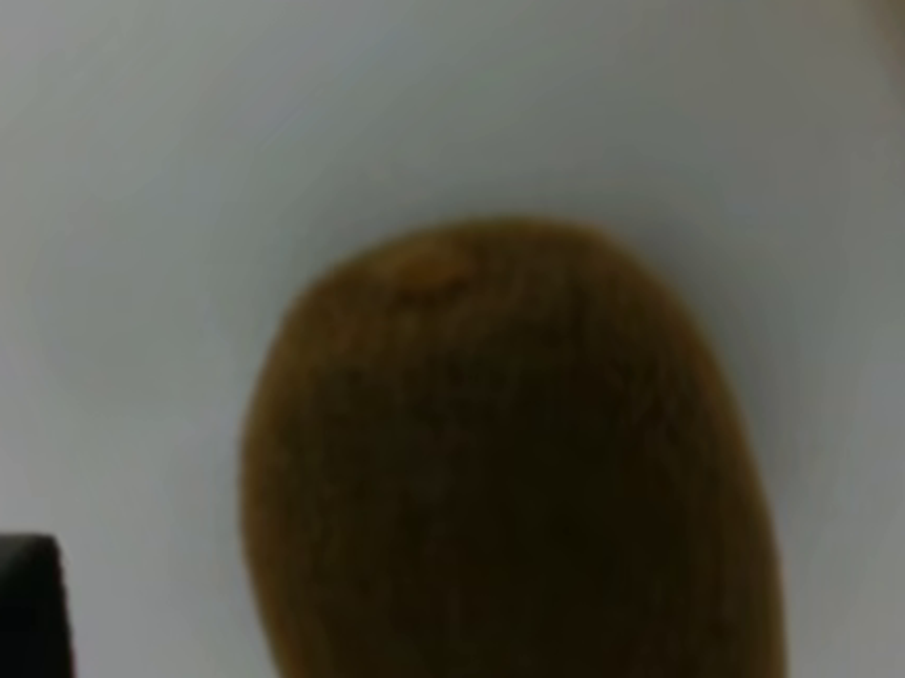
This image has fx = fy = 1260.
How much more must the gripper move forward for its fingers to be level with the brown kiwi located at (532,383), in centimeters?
Only counting the approach direction, the brown kiwi located at (532,383) is forward of the fingertip plane by 3.3 cm.
